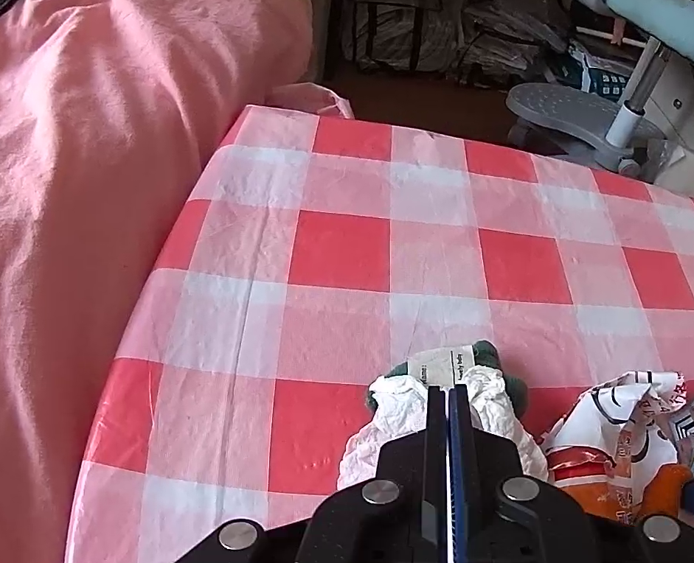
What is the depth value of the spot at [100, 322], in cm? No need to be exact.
It's 21 cm away.
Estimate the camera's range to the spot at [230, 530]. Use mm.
That's 70 mm.
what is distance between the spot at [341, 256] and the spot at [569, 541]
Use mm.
Around 213 mm.
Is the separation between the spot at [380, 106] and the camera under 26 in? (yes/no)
no
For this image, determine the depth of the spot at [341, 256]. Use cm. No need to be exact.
Roughly 26 cm.
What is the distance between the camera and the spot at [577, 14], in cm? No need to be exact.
About 118 cm from the camera.
